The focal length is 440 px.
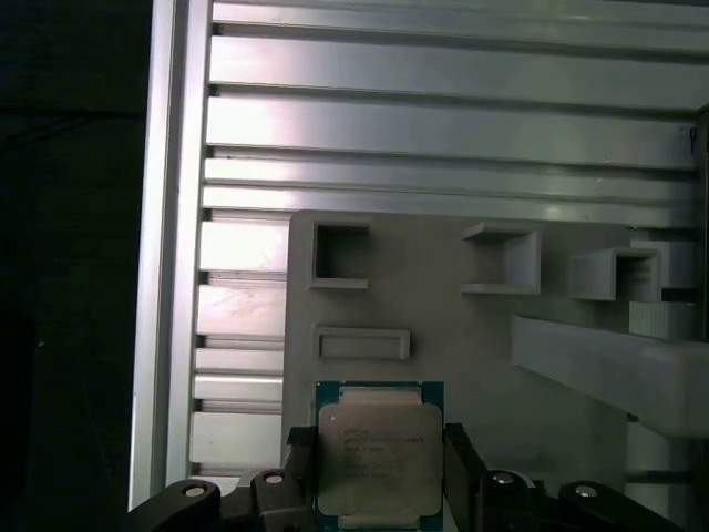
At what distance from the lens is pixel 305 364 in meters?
0.269

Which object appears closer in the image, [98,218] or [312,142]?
[312,142]

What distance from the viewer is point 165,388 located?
27.5cm

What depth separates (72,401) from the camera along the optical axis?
3.574 feet

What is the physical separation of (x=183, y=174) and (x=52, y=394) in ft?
3.602

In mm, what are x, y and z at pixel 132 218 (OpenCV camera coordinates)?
(-557, -131, 1107)

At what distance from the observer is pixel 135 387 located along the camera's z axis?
27.2cm

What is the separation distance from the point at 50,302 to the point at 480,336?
3.847 feet

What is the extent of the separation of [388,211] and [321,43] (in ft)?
0.382

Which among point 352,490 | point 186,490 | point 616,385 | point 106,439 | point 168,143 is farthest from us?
point 106,439

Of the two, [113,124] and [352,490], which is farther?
[113,124]

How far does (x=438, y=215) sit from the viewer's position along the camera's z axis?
0.276m

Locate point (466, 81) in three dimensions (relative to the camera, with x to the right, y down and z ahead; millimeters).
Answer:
(75, -123, 285)

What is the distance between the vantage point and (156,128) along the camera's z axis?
276mm

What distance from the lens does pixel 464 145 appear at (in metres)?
0.284

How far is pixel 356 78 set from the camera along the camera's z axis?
0.282 m

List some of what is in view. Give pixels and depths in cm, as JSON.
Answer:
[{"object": "cpu", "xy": [379, 459], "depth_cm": 14.9}]

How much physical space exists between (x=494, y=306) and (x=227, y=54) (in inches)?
9.19
